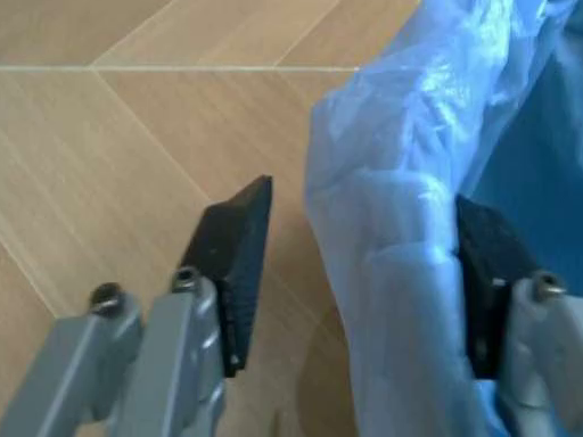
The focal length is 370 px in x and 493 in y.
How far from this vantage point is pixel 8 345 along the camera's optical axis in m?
0.30

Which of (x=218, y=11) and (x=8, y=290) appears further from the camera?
(x=218, y=11)

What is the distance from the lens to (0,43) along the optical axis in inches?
16.09

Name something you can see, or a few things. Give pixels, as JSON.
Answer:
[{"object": "bag", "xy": [392, 257]}]

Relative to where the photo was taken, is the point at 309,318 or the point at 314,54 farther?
the point at 314,54

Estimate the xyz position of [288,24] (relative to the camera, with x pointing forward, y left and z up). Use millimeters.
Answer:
(443, 3, 177)

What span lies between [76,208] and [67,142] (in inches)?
2.32

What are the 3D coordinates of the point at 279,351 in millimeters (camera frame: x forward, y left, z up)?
(313, 9, -83)

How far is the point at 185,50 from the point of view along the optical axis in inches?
16.55

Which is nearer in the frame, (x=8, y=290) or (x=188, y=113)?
(x=8, y=290)

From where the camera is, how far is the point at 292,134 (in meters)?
0.39

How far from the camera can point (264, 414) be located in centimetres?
29.5

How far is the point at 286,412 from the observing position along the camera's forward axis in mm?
296

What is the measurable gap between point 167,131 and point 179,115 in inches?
0.73

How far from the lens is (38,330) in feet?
1.01

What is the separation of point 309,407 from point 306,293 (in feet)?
0.24

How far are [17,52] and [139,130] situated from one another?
156mm

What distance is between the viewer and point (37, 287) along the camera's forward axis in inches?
12.64
